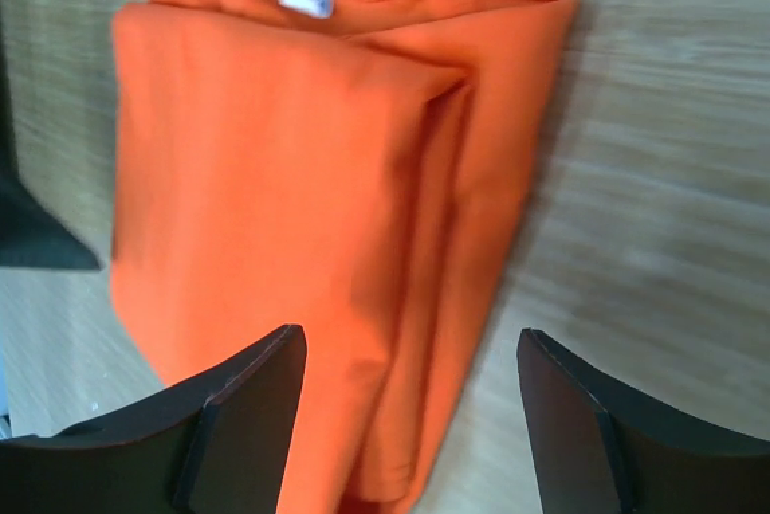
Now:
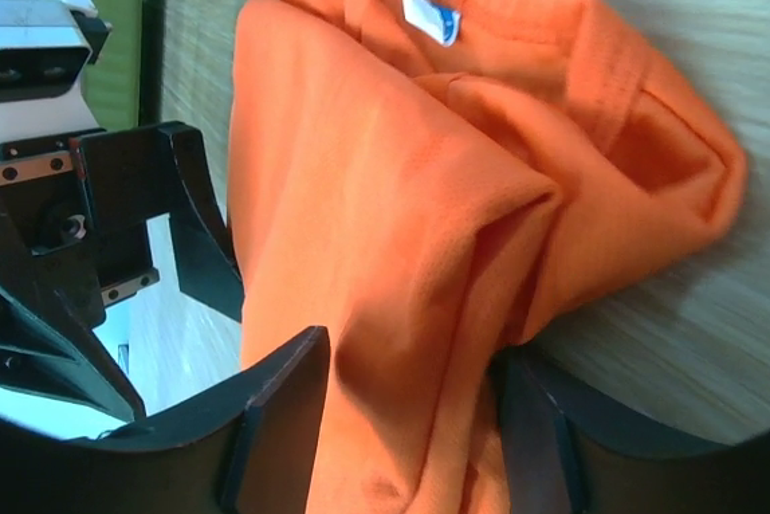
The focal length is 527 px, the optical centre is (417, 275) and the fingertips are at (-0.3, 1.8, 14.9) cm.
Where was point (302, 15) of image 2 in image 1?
[184, 10]
